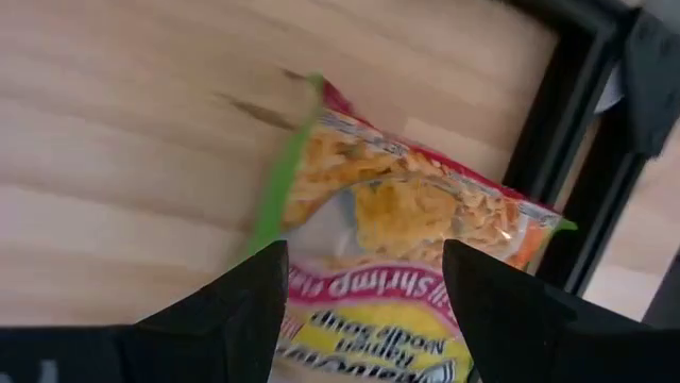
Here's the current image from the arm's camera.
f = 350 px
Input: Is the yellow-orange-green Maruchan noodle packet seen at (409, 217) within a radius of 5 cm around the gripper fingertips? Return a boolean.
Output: True
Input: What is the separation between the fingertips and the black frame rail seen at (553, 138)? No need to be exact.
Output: Around 15 cm.
